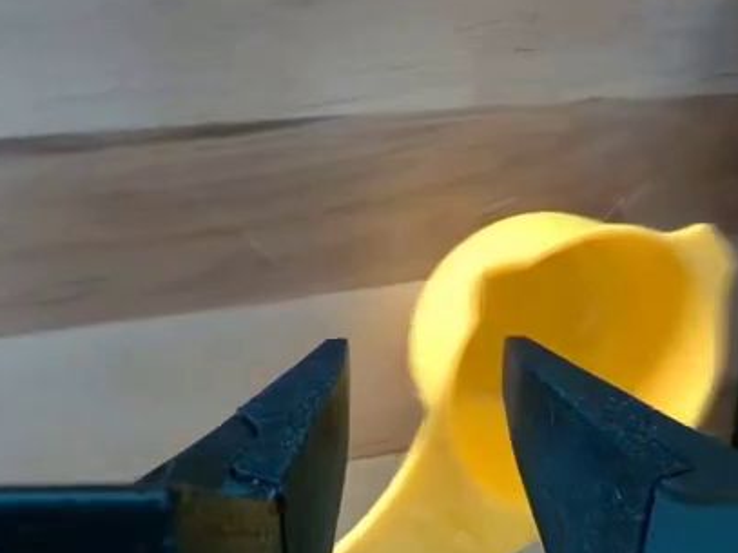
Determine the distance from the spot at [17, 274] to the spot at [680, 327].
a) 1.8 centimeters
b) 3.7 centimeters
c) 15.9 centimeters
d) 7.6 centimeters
c)
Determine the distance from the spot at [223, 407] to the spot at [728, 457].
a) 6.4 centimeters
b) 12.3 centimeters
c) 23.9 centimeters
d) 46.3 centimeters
b)
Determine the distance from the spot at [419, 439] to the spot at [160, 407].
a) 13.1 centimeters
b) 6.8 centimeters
b)
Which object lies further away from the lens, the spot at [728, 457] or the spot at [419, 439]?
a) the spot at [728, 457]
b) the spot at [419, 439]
b)
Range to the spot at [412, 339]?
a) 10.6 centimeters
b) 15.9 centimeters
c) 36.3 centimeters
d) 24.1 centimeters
b)
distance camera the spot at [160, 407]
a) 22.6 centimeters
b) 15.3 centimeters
b)
